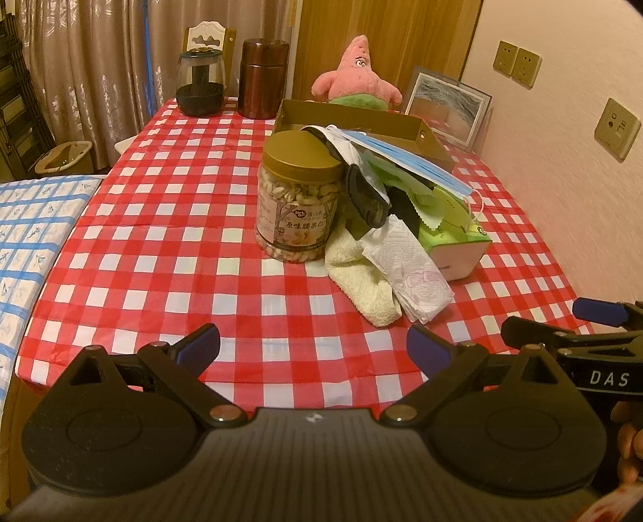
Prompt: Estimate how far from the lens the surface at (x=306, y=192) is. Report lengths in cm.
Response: roughly 31.1 centimeters

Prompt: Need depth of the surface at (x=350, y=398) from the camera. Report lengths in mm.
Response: roughly 261 millimeters

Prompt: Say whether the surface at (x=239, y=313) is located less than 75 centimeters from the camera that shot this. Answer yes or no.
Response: yes

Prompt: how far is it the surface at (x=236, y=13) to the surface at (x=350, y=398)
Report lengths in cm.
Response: roughly 170.9 centimeters

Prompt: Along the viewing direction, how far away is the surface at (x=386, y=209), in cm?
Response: roughly 31.6 centimeters

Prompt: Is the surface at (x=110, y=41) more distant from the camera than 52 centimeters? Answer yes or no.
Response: yes

